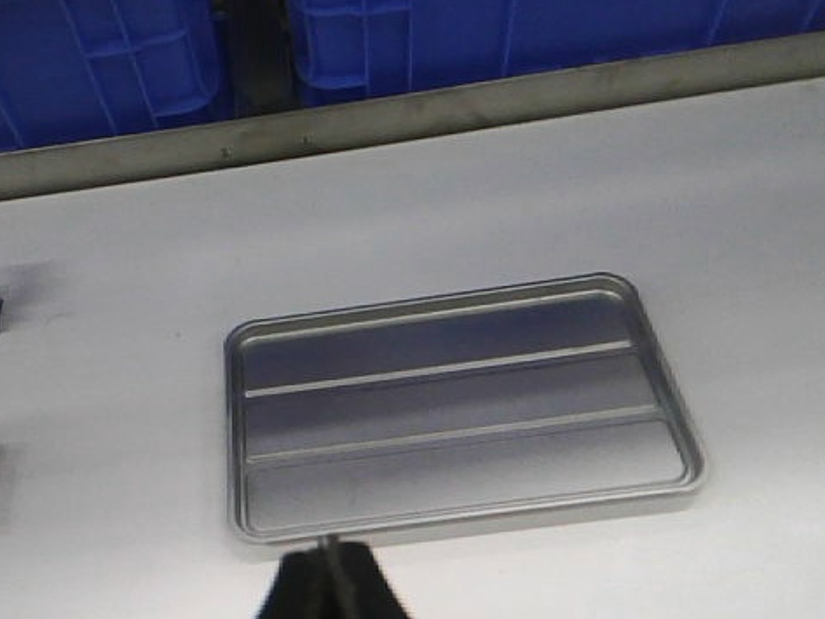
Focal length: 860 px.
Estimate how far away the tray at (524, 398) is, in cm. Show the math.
True span ~ 22.9 cm
Edge pixels: (231, 434), (672, 380)
Span in the image = sqrt((672 - 231)**2 + (434 - 380)**2) = 444 px
Depth = focal length * true span / span in the image = 860 * 22.9 / 444 = 44.4 cm
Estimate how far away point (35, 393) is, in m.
0.496
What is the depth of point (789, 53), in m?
0.570
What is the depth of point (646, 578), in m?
0.389
